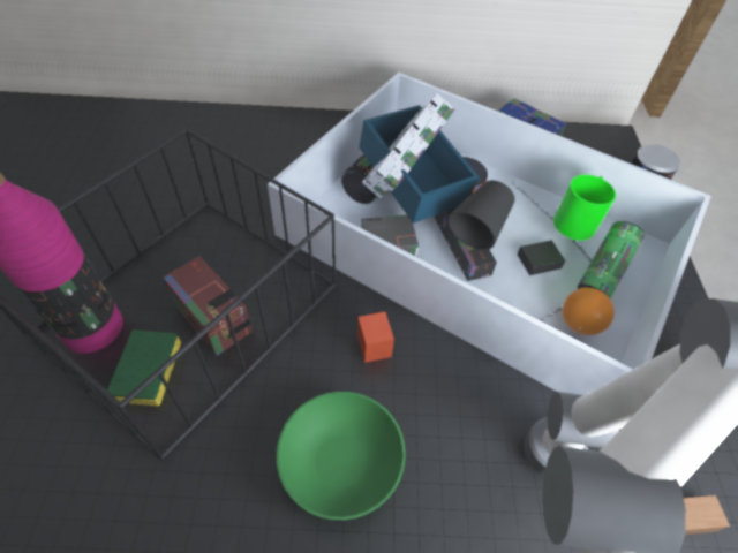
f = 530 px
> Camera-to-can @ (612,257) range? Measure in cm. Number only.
83
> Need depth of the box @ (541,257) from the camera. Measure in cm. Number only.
89
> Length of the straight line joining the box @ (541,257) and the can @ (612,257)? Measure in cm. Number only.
11
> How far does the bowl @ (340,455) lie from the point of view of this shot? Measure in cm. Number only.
69
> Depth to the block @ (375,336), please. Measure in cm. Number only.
75
